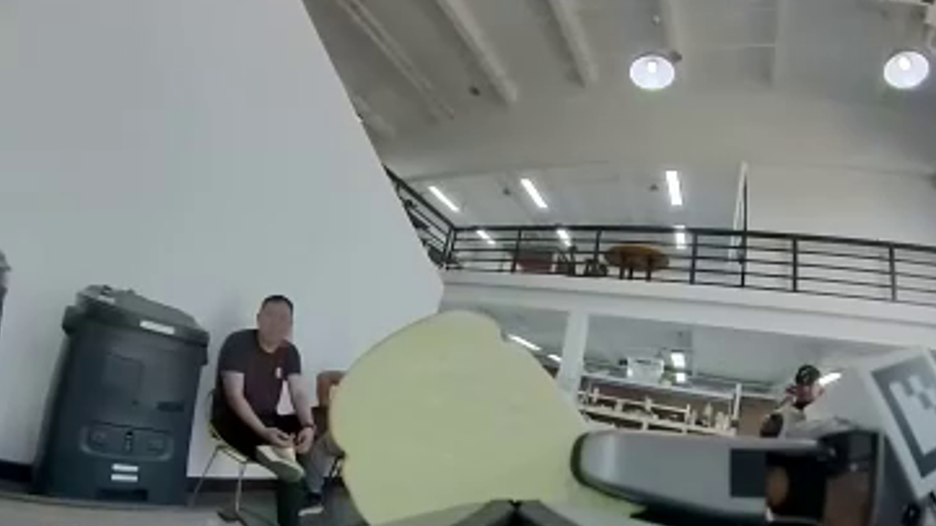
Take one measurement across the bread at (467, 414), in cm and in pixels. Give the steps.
Real size ≈ 11.5 cm
Opposite edges: (332, 420), (576, 410)
Size in the image = √((576 - 332)² + (420 - 410)²) = 244 px
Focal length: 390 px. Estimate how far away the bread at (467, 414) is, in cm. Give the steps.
Depth = focal length · real size / size in the image = 390 · 11.5 / 244 = 18.4 cm
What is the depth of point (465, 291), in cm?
616.7
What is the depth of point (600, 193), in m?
7.345
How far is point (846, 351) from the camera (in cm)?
426.6
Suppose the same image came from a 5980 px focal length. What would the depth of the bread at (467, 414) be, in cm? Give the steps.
Depth = focal length · real size / size in the image = 5980 · 11.5 / 244 = 281.8 cm
